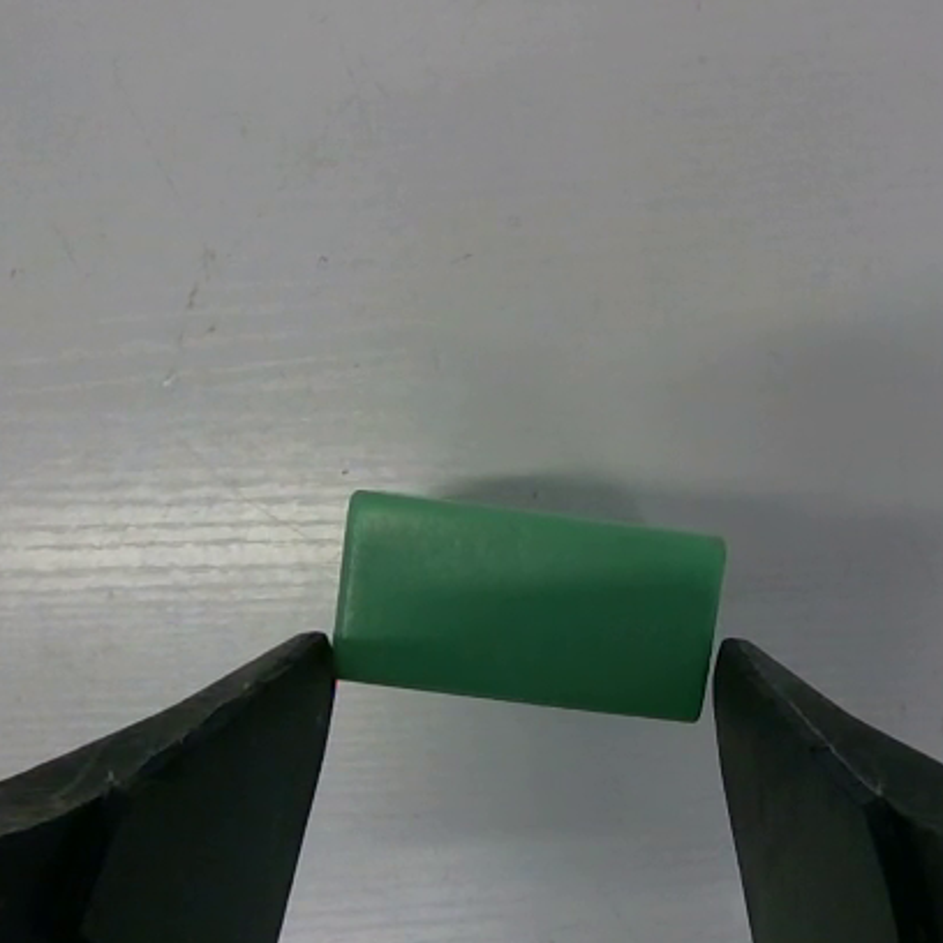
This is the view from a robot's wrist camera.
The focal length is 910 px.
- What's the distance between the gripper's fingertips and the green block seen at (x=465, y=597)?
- 1.4 cm
